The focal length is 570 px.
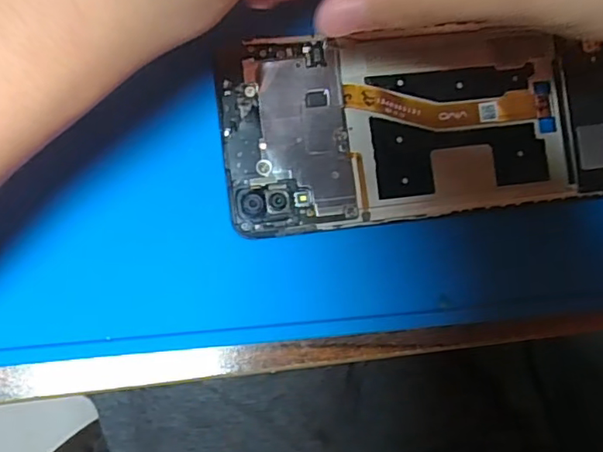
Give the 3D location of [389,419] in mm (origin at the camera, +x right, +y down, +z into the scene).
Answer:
(66, 145, 424)

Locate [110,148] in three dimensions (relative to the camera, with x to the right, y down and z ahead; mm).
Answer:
(-67, -27, 199)

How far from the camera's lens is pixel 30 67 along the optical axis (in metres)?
0.121

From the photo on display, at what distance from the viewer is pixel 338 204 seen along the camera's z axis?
0.203m

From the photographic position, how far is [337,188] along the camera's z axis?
203 mm

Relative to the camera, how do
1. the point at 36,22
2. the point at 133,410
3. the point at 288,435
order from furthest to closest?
the point at 133,410 > the point at 288,435 > the point at 36,22

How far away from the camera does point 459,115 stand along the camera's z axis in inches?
8.41

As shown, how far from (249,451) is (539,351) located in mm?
291

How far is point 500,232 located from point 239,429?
0.618 ft

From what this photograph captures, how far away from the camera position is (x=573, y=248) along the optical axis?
214mm

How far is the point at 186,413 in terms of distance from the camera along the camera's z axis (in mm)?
318

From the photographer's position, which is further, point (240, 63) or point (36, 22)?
point (240, 63)

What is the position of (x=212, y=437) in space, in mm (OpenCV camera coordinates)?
(-50, 119, 318)

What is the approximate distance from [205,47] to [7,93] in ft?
0.307

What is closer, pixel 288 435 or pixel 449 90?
pixel 449 90

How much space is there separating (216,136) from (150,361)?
9.2cm

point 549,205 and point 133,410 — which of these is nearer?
point 549,205

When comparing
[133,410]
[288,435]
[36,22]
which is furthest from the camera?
[133,410]

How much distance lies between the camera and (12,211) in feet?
0.635

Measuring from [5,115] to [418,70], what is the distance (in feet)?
0.474

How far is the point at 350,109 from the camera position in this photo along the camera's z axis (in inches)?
8.19

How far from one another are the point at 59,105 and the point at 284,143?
88mm

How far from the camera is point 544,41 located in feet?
0.715
